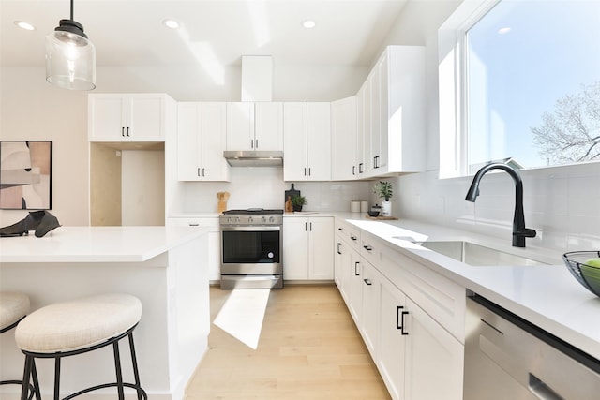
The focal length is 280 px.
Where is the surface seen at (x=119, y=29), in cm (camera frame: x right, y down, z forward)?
(-200, -189, 307)

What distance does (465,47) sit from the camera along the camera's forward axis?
79.0 inches

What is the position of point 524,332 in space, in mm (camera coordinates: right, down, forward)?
(476, 280, 585)

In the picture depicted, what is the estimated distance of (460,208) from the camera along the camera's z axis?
6.10 ft

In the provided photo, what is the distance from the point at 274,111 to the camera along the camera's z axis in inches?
140

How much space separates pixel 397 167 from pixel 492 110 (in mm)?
740

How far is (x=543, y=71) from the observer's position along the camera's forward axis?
1381mm

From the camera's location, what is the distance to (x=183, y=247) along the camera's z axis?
159cm

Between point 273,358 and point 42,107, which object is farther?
point 42,107

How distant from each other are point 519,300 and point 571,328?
0.42 ft

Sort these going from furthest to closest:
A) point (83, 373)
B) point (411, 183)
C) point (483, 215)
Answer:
1. point (411, 183)
2. point (483, 215)
3. point (83, 373)

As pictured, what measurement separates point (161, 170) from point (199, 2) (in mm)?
2213

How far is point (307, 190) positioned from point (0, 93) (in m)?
4.55

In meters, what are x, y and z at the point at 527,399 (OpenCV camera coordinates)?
(0.48, 0.42, 0.58)

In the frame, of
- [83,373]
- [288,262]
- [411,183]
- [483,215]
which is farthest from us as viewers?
[288,262]

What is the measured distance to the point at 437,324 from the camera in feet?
3.13

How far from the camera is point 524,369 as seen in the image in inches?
23.1

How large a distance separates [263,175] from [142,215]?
6.04 feet

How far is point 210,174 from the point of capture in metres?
3.59

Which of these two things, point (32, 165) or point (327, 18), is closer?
point (327, 18)

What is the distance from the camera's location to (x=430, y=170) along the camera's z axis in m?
2.23

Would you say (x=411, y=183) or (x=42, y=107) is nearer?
(x=411, y=183)

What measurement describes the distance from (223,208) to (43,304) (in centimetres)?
250
